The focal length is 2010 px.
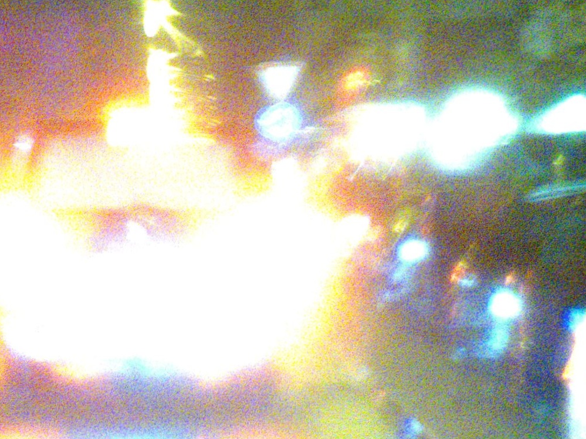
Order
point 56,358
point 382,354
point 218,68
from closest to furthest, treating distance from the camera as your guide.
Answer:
point 56,358, point 382,354, point 218,68

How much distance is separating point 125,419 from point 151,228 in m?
1.23

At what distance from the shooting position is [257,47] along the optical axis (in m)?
37.5

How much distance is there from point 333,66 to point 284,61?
0.92 meters

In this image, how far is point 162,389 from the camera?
12983 mm

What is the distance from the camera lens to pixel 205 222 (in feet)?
42.6

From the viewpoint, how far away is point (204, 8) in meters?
37.5

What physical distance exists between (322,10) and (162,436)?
25.1m

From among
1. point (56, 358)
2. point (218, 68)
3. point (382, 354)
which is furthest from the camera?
point (218, 68)

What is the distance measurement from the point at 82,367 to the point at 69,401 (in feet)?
0.83

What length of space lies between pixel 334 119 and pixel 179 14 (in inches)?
137

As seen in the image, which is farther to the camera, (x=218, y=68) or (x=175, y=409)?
(x=218, y=68)

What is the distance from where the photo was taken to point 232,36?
123 ft

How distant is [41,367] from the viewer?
42.3 ft

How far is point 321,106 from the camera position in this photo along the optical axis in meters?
37.6

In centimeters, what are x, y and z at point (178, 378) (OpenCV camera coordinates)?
(-74, 102, 1300)

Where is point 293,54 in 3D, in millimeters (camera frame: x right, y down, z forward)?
(-5, -3072, 37556)

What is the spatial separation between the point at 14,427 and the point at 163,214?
169 cm

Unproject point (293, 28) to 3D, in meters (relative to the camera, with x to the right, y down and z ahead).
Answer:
(0.00, -3.54, 37.49)

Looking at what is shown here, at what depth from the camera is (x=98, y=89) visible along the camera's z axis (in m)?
13.1

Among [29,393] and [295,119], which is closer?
[29,393]

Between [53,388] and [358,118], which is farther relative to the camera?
[358,118]

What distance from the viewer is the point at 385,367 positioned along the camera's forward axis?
1642cm
